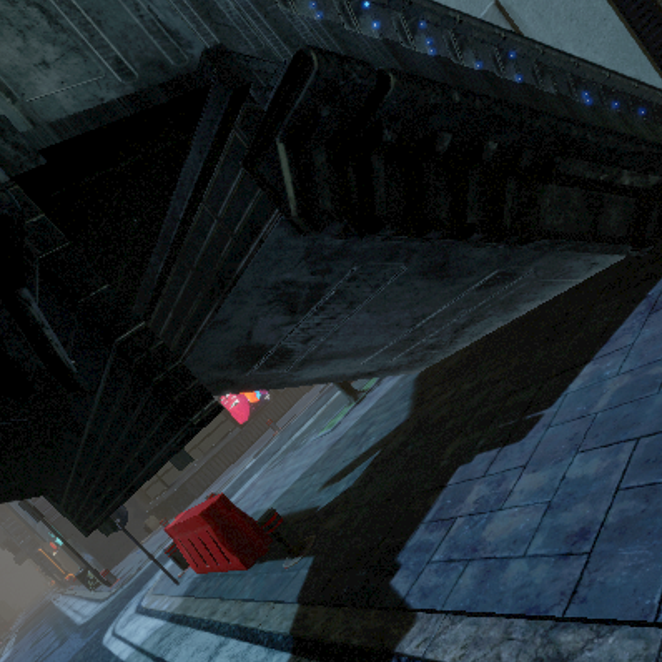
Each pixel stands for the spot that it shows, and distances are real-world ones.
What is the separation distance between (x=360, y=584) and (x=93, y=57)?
358 centimetres

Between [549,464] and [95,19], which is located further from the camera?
[549,464]

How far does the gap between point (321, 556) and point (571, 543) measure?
2923 millimetres

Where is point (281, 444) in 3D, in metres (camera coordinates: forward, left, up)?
(15.23, 1.41, -3.39)

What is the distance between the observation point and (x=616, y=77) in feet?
17.9

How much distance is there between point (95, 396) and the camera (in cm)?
277

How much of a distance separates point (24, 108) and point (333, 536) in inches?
164

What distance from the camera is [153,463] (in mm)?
2836

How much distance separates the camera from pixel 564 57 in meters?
5.04

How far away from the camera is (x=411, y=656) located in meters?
2.65

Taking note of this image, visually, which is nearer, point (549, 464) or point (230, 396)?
point (549, 464)

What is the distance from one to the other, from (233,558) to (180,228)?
14.1ft

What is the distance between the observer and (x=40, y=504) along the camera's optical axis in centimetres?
2154

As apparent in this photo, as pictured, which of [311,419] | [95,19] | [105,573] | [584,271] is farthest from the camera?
[105,573]

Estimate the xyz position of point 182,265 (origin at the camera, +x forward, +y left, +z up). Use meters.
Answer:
(4.60, 1.23, 0.51)

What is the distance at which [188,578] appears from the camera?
8.56 metres

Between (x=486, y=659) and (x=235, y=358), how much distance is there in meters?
4.28

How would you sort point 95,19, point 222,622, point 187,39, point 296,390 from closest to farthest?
point 95,19 → point 187,39 → point 222,622 → point 296,390

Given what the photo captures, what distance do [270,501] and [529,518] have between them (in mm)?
6767

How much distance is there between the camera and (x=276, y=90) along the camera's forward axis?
302 cm

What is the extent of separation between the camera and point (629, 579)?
2008mm

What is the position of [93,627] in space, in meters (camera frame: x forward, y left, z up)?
(11.96, 5.57, -7.02)

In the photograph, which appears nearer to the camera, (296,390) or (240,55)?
(240,55)
